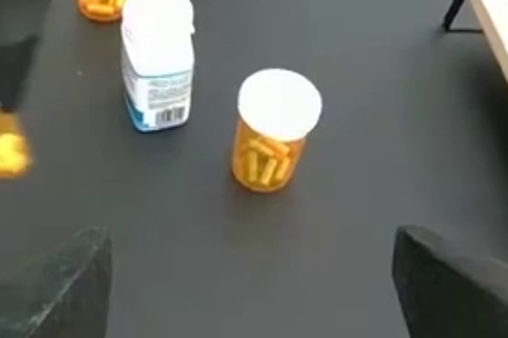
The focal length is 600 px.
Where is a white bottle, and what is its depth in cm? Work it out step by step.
Location: (160, 12)
Edge pixels: (123, 58), (193, 58)
Size in pixels = 193 - 123 = 70 px
True size ~ 4.1 cm
Depth = focal length * true size / size in pixels = 600 * 4.1 / 70 = 35.1 cm
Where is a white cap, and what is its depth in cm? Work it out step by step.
Location: (279, 103)
Edge pixels: (239, 90), (319, 117)
Size in pixels = sqrt((319 - 239)**2 + (117 - 90)**2) = 84 px
True size ~ 4.5 cm
Depth = focal length * true size / size in pixels = 600 * 4.5 / 84 = 32.1 cm
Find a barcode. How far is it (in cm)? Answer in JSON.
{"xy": [167, 116], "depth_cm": 38.4}
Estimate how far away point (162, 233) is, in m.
0.352
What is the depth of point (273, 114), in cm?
32.6
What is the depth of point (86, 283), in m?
0.086
